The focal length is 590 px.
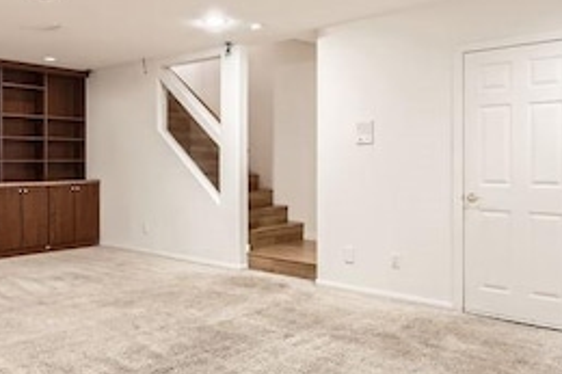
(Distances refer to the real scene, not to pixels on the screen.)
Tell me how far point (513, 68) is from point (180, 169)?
374 centimetres

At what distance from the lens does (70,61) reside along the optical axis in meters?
7.11

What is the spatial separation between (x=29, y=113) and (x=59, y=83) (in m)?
0.62

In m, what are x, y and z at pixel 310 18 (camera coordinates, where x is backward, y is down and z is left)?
(-5.24, -1.49, -0.22)

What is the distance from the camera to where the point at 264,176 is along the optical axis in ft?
26.0

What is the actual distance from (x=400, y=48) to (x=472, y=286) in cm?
197

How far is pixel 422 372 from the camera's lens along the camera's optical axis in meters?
3.44

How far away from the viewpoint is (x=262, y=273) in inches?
242

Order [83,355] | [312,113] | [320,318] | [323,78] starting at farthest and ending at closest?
[312,113] → [323,78] → [320,318] → [83,355]

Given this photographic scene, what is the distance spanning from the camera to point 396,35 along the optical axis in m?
5.10

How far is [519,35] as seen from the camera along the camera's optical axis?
452 centimetres

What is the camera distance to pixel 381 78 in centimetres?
520

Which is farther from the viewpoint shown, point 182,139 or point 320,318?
point 182,139

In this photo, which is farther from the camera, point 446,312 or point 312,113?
point 312,113

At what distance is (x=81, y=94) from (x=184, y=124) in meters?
1.73

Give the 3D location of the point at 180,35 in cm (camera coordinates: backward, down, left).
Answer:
(-582, -153, 104)

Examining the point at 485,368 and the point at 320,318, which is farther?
the point at 320,318

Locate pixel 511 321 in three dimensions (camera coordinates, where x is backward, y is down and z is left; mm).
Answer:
(-4616, 959, -1614)

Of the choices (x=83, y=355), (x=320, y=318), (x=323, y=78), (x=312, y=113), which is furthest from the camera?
(x=312, y=113)

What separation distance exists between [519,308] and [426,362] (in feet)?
4.24

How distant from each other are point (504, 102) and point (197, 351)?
9.35ft

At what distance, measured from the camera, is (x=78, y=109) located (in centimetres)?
798

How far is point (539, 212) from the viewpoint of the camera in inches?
177
